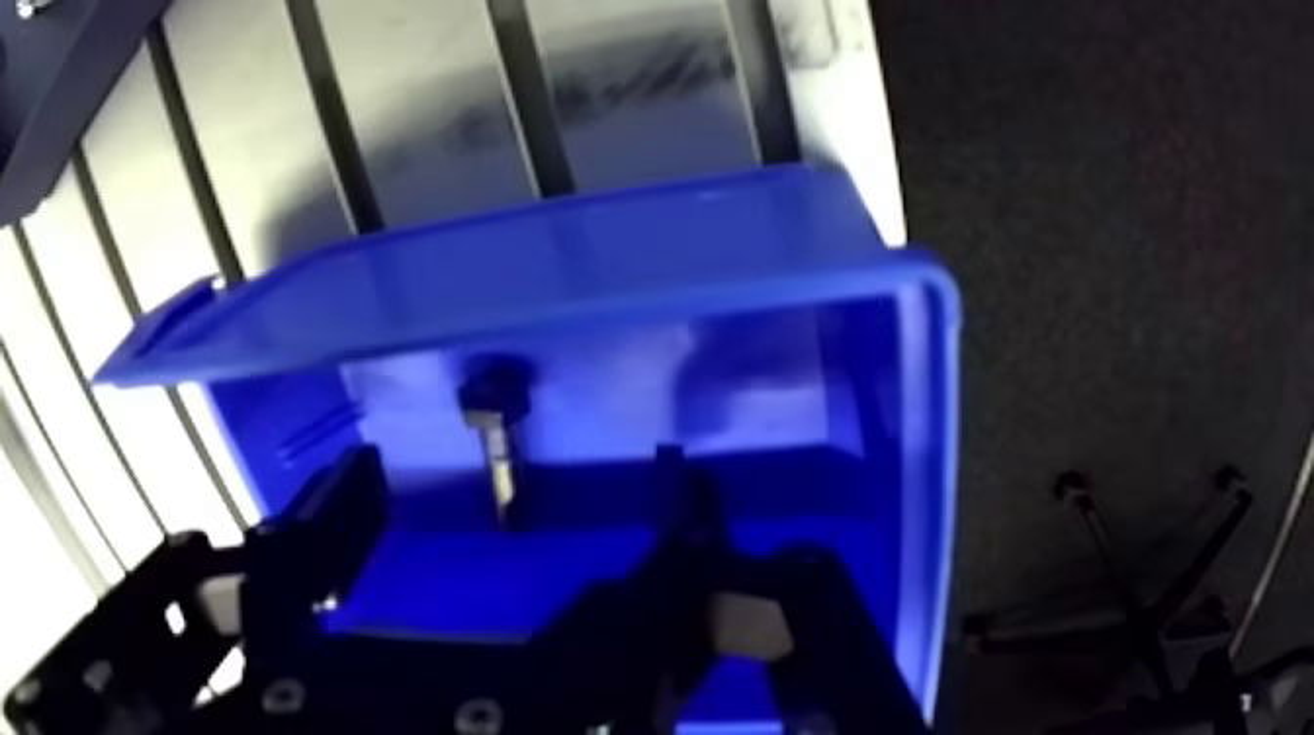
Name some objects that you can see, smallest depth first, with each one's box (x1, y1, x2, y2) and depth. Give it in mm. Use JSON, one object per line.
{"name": "metal bolt", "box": [262, 678, 307, 715], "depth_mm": 79}
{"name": "metal bolt", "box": [82, 659, 113, 694], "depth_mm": 84}
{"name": "blue plastic bin", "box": [98, 164, 960, 715], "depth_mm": 172}
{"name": "metal bolt", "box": [458, 356, 534, 528], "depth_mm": 176}
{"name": "black office chair base", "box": [962, 467, 1253, 696], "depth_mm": 1128}

